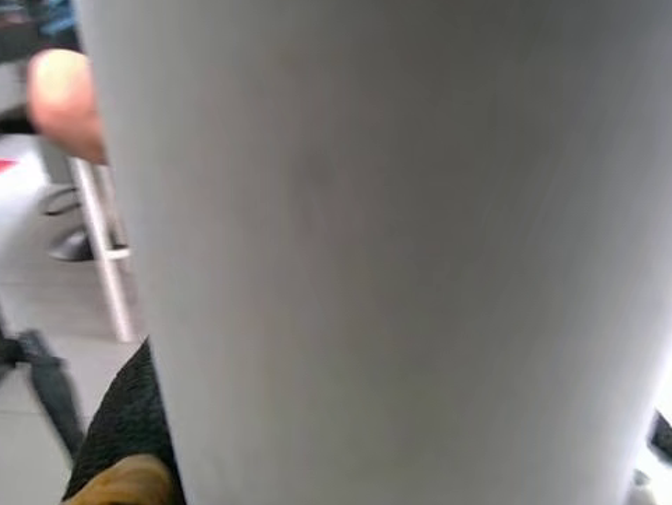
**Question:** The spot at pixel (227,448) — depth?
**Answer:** 62 millimetres

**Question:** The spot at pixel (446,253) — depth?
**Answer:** 48 millimetres

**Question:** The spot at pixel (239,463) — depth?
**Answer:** 62 millimetres

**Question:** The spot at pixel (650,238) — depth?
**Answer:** 51 millimetres

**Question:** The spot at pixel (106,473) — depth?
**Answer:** 61 millimetres

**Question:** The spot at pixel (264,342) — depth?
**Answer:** 55 millimetres

